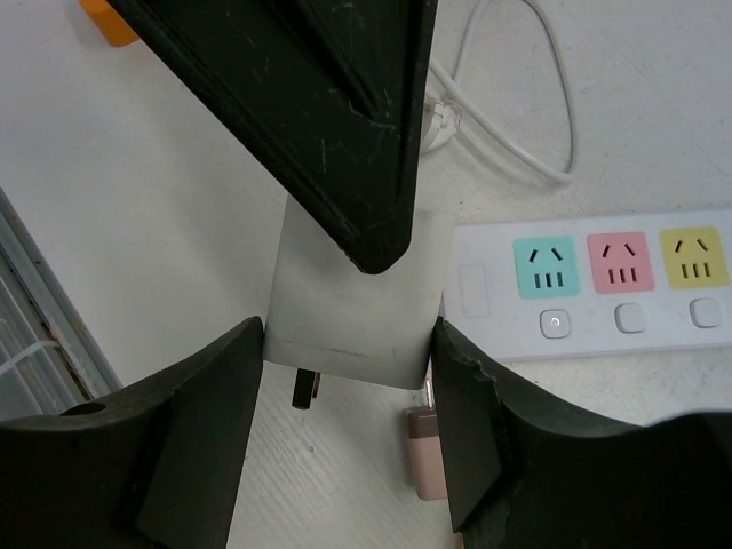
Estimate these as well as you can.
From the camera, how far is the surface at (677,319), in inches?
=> approximately 9.5 in
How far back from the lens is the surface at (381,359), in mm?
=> approximately 136 mm
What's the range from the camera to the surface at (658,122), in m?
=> approximately 0.296 m
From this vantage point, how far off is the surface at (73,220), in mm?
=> approximately 283 mm
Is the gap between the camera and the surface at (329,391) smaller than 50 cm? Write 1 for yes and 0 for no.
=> 1
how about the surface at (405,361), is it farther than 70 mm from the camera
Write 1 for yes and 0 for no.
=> 1
